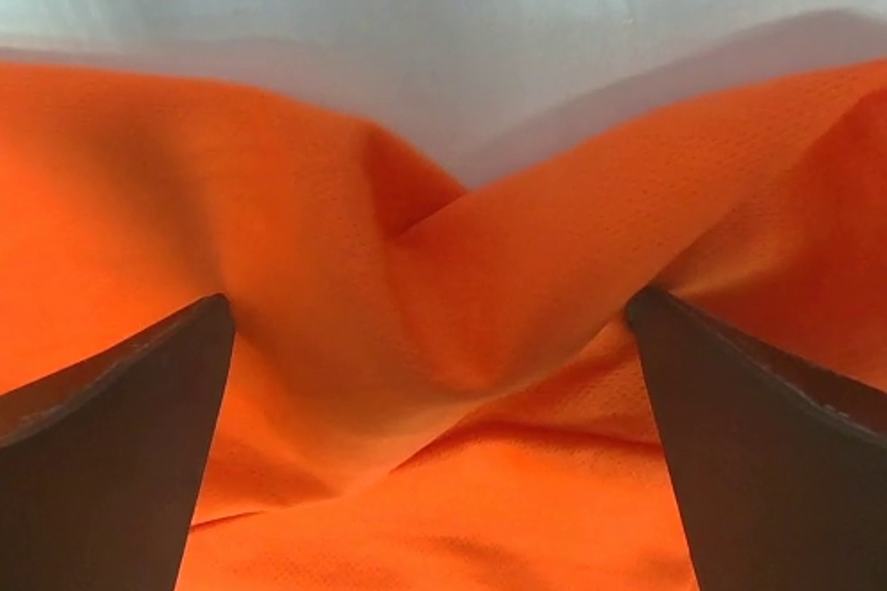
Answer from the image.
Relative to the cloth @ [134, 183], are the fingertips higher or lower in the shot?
Lower.

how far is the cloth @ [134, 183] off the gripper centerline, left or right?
0.057 metres left.

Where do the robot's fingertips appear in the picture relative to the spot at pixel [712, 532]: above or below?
Above.

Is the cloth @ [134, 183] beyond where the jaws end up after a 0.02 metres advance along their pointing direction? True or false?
False.

